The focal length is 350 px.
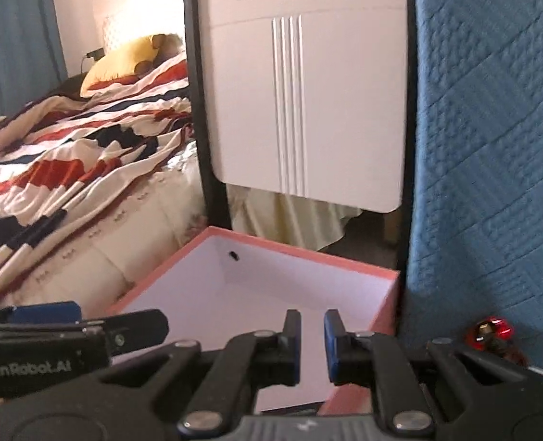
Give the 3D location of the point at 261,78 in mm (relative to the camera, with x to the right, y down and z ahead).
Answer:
(-16, -185, 436)

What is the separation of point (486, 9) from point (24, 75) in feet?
11.329

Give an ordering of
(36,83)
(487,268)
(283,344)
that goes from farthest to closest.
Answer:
(36,83), (487,268), (283,344)

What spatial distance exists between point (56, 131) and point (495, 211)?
133.0 centimetres

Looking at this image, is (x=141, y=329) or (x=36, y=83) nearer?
(x=141, y=329)

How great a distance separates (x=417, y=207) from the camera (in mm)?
342

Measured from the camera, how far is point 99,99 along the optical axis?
56.83 inches

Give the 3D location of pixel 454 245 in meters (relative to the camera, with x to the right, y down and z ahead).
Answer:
(0.192, 0.025, 0.338)

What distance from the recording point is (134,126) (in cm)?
86.5

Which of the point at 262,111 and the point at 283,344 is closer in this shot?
the point at 283,344

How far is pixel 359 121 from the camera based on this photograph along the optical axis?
1.257 feet

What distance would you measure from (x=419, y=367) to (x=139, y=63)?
6.278ft

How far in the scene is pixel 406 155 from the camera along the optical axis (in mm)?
361

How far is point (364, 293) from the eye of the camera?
0.447 m

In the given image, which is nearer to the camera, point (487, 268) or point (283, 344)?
point (283, 344)

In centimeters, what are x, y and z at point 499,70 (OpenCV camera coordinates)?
(19.7, -13.5, 24.4)

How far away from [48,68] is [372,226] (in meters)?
3.202

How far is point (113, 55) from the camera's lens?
5.945 ft

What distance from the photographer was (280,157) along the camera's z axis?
471 millimetres

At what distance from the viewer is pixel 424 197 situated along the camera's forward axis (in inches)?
13.05

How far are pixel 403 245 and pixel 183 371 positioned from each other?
0.371 meters

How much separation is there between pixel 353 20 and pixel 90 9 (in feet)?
9.029

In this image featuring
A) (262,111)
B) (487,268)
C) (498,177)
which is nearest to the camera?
(498,177)
